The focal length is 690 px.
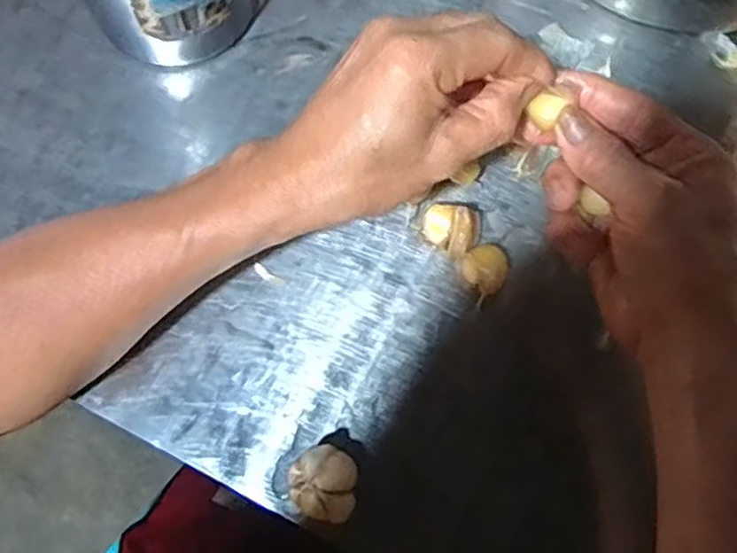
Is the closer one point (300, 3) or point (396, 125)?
point (396, 125)

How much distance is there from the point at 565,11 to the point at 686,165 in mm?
202

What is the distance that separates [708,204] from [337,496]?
0.218 meters

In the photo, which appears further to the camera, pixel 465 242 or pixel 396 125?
pixel 465 242

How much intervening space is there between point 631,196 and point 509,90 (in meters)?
0.074

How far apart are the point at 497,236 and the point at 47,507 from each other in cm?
97.4

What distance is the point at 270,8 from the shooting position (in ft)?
1.558

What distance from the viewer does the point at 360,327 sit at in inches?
15.50

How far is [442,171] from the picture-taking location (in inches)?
12.52

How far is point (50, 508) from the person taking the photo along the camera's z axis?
1.089 m

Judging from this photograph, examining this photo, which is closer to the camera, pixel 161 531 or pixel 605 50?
pixel 605 50

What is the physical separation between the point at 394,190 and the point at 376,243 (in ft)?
0.308

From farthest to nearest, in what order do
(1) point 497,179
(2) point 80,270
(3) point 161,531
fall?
1. (3) point 161,531
2. (1) point 497,179
3. (2) point 80,270

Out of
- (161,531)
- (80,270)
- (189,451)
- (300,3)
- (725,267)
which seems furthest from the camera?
(161,531)

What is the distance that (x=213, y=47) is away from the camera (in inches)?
17.87

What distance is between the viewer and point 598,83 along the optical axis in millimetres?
344

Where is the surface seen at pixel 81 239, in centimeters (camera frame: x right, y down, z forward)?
(-13.7, -1.8, 33.1)

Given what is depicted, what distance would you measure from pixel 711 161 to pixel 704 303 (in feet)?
0.232

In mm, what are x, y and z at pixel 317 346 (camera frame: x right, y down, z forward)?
(-29, 39, 390)

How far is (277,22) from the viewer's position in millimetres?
473

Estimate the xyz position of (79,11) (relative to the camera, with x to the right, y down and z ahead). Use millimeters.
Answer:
(-199, -182, 478)

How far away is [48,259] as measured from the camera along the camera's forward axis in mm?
328

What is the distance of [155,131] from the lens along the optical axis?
44.3 centimetres
